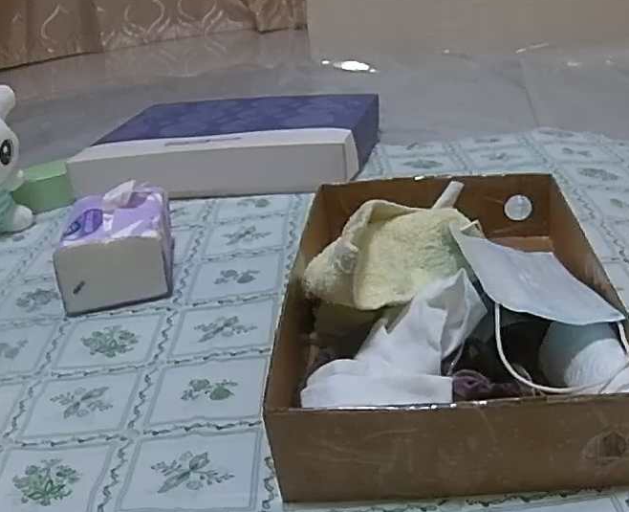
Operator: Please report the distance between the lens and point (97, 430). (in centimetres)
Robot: 46.7 cm
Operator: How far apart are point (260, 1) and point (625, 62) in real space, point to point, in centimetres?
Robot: 123.3 cm
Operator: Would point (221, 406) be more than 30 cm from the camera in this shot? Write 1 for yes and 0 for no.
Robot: 1
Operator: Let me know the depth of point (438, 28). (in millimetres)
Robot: 1558 mm
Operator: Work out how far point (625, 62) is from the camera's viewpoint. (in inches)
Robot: 52.7 in
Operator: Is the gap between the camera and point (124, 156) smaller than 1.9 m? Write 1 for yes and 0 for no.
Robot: 1
